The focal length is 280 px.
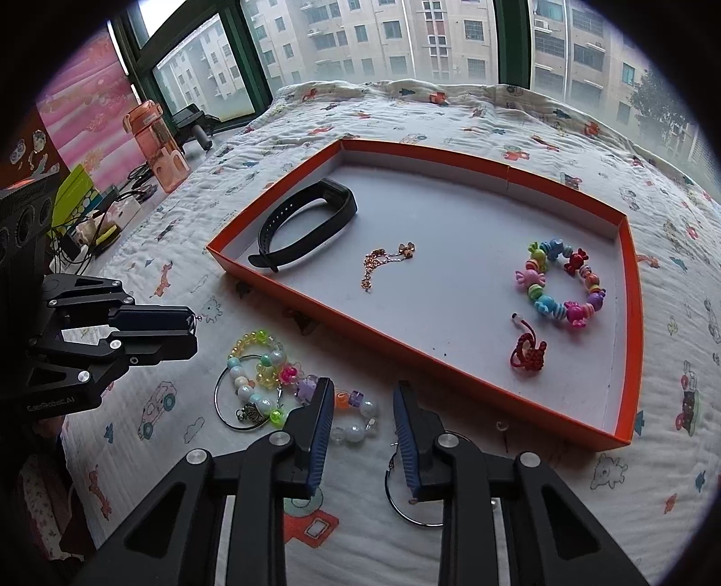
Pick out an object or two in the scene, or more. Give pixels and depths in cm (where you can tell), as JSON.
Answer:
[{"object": "orange bottle", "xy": [157, 144], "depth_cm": 35.1}, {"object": "pearl-and-colour bead string", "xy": [270, 383]}]

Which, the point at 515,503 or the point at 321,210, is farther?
the point at 321,210

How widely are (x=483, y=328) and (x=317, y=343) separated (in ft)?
0.319

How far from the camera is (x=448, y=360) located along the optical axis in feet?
0.461

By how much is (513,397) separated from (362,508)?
8.5 cm

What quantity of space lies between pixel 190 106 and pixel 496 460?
973mm

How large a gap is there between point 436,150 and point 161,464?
336mm

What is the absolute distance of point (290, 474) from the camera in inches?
2.56

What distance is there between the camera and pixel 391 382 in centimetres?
14.0

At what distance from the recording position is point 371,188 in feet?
0.793

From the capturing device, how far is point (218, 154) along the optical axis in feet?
1.388

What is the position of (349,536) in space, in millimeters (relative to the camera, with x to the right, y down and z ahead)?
(-6, 105, 99)

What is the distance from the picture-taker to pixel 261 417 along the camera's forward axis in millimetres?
139

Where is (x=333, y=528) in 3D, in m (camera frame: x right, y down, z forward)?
(-0.014, 0.103, 0.102)

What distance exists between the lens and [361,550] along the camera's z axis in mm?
94

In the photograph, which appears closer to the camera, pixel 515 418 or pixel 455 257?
pixel 515 418

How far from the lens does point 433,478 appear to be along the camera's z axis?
6.6cm

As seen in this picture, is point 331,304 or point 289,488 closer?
point 289,488
